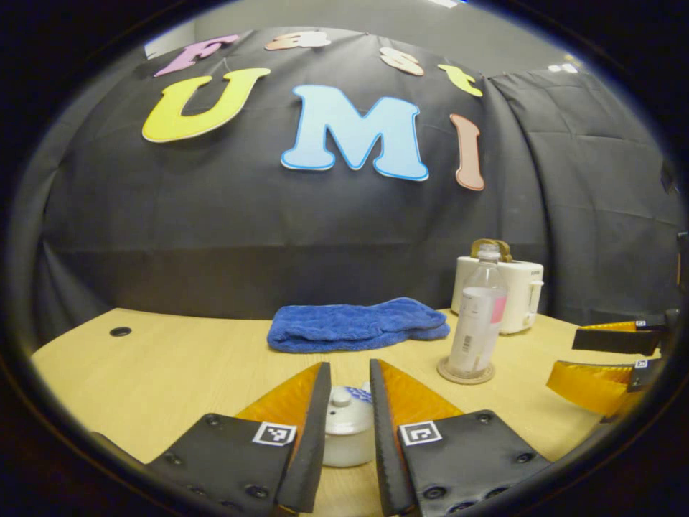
depth at the point at (344, 270)	52.0 centimetres
camera distance difference the point at (268, 328) vs the point at (508, 393)	26.0 centimetres
range to the point at (435, 403)	7.8 centimetres
the point at (200, 252) distance to camera	44.4 centimetres
depth at the point at (448, 126)	55.6 centimetres
camera-to-point at (220, 392) distance	20.8 centimetres
straight-line distance the point at (435, 403) to the point at (268, 328)	43.0 centimetres
